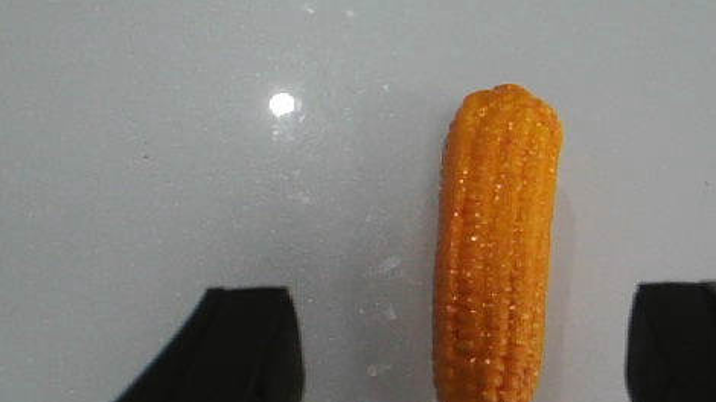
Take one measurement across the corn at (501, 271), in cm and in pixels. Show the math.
Physical span ≈ 4.0 cm
Endpoints: (437, 266), (547, 276)
Span in the image = √((547 - 437)² + (276 - 266)²) = 110 px
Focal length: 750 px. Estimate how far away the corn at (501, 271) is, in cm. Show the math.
Distance from the camera = focal length · physical span / span in the image = 750 · 4.0 / 110 = 27.3 cm
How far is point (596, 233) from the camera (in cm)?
31.1
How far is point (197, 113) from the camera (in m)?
0.329
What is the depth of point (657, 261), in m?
0.307
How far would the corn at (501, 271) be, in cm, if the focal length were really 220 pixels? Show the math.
Distance from the camera = focal length · physical span / span in the image = 220 · 4.0 / 110 = 8.0 cm
